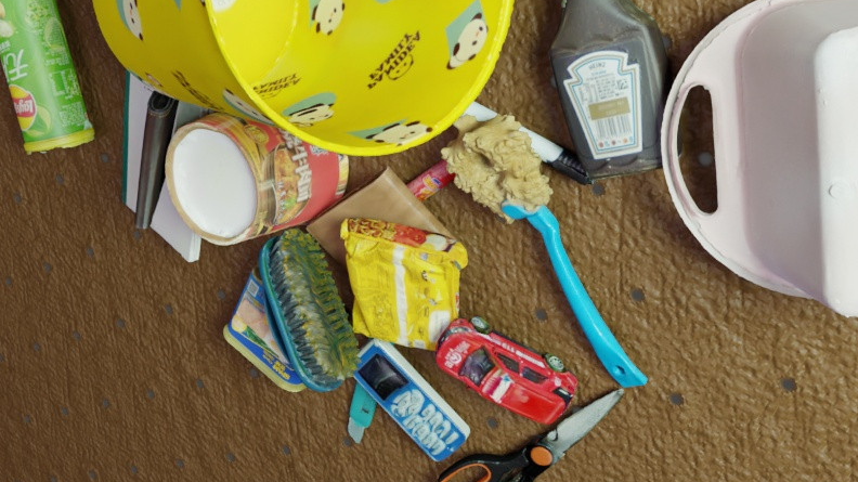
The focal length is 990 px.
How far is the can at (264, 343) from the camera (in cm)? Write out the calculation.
Edges: (249, 275), (301, 391)
Physical size across the line of sight ≈ 12.2 cm
Apparent size = √((301 - 249)² + (391 - 275)²) = 127 px
Distance = focal length × physical size / apparent size = 990 × 12.2 / 127 = 95.1 cm
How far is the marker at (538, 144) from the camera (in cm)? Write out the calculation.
Edges: (467, 108), (591, 179)
Physical size across the line of sight ≈ 11.1 cm
Apparent size = √((591 - 467)² + (179 - 108)²) = 143 px
Distance = focal length × physical size / apparent size = 990 × 11.1 / 143 = 76.8 cm
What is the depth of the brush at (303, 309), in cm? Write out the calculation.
Edges: (278, 234), (336, 388)
Physical size across the line of sight ≈ 14.4 cm
Apparent size = √((336 - 278)² + (388 - 234)²) = 165 px
Distance = focal length × physical size / apparent size = 990 × 14.4 / 165 = 86.4 cm
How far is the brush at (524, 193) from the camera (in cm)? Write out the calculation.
Edges: (494, 114), (622, 386)
Physical size across the line of sight ≈ 23.3 cm
Apparent size = √((622 - 494)² + (386 - 114)²) = 301 px
Distance = focal length × physical size / apparent size = 990 × 23.3 / 301 = 76.6 cm
